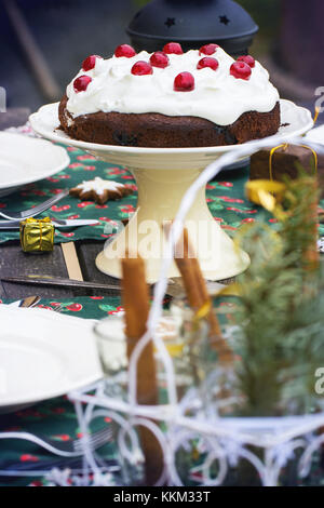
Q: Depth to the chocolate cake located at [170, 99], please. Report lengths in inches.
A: Roughly 42.7 inches.
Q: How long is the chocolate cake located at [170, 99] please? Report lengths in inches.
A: Roughly 8.0 inches.
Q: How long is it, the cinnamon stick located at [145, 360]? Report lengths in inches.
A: Roughly 5.7 inches.
